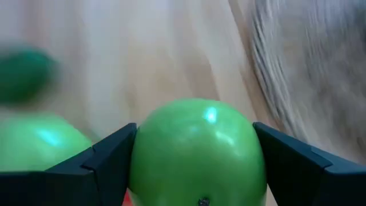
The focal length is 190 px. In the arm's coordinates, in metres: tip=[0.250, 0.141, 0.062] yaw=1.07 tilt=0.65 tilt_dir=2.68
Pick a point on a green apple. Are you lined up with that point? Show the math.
Green apple: pixel (196, 151)
Where the gripper would land if it went straight down: (200, 134)
Gap right in the picture: about -0.004 m
Gap up in the picture: about -0.011 m
Picture right, in the arm's axes = (cos(yaw), sin(yaw)) = (cos(1.07), sin(1.07)) = (0.480, 0.877)
Picture up, in the arm's axes = (-sin(yaw), cos(yaw)) = (-0.877, 0.480)
Move = gap right * picture right + gap up * picture up = -0.004 * (0.480, 0.877) + (-0.011) * (-0.877, 0.480) = (0.008, -0.009) m
New position = tip + move = (0.250, 0.141) + (0.008, -0.009) = (0.258, 0.132) m
Distance to move = sqrt(0.008^2 + (-0.009)^2) = 0.012 m
Lined up (within 0.02 m)? 0.012 < 0.02, so yes
